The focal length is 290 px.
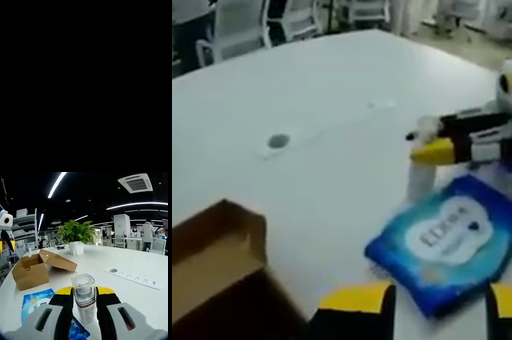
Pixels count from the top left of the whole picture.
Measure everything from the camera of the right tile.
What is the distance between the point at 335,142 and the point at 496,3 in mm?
4846

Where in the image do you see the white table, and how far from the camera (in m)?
(265,109), 0.614 m

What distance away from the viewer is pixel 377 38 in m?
1.042

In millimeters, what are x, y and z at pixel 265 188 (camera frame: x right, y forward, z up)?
(-119, 428, -28)

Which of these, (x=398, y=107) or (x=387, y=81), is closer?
(x=398, y=107)

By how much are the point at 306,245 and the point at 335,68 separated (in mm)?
574

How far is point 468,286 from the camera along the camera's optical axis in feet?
0.814

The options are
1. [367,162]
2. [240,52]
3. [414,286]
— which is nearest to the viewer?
[414,286]

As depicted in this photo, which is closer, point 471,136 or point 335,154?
point 471,136

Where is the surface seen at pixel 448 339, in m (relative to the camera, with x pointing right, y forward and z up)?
(0.092, 0.240, -0.173)

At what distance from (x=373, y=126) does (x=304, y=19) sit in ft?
7.578

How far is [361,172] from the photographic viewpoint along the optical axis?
445mm

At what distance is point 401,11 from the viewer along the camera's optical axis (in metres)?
3.140

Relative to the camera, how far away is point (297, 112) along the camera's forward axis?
1.955ft

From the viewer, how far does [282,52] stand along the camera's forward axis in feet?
3.037

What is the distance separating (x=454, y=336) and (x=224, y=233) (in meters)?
0.292

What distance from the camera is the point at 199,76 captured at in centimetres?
80.5

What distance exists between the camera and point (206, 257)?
1.044ft
